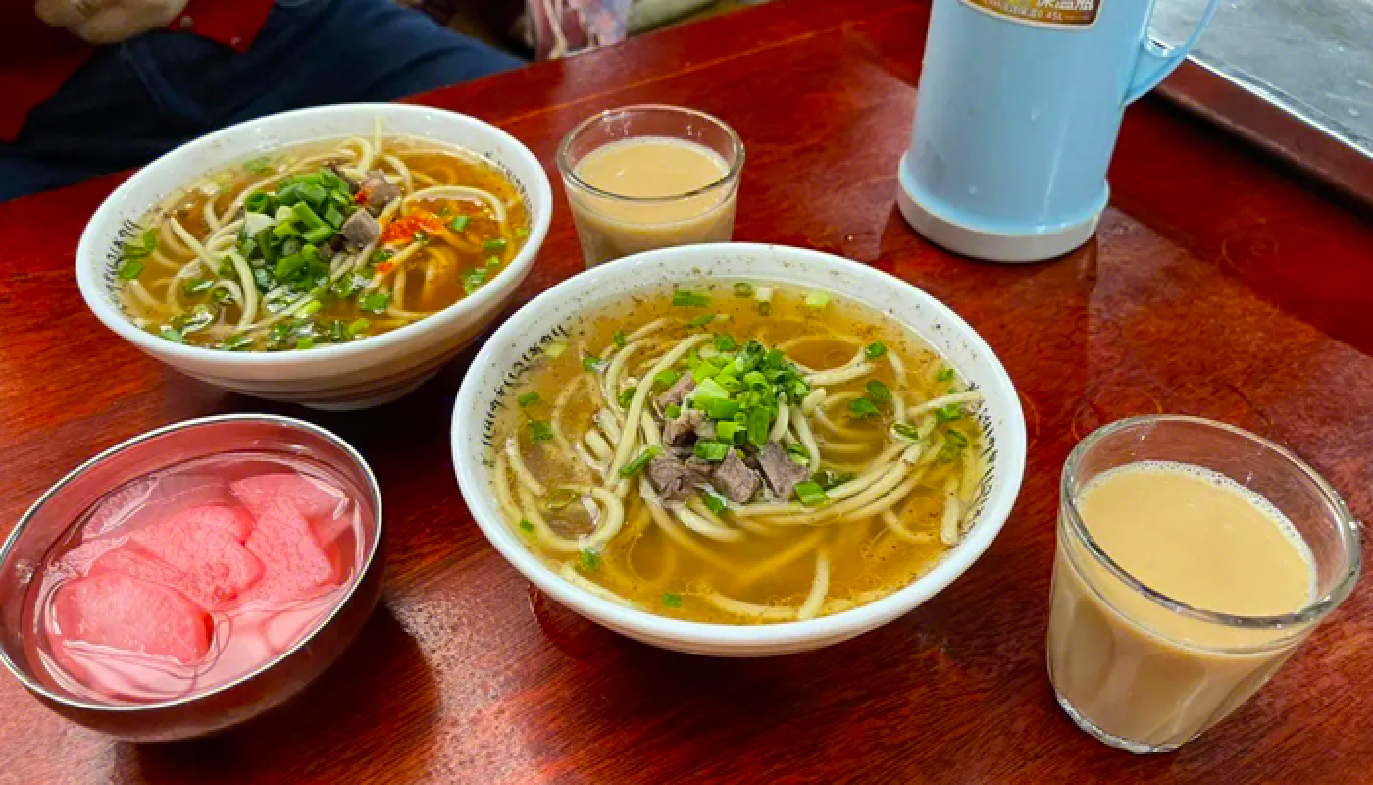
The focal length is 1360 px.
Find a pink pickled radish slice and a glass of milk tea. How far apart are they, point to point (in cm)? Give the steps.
Pink pickled radish slice: pixel (132, 617), depth ≈ 38.5 cm
Glass of milk tea: pixel (1187, 574), depth ≈ 38.2 cm
Difference across the image ≈ 29.8 cm
Depth difference = 38.5 − 38.2 = 0.3 cm
Distance = √(difference across the image² + depth difference²) = √(29.8² + 0.3²) = 29.8 cm
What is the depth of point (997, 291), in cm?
56.1
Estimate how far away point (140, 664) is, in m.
0.380
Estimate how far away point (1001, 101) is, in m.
0.535
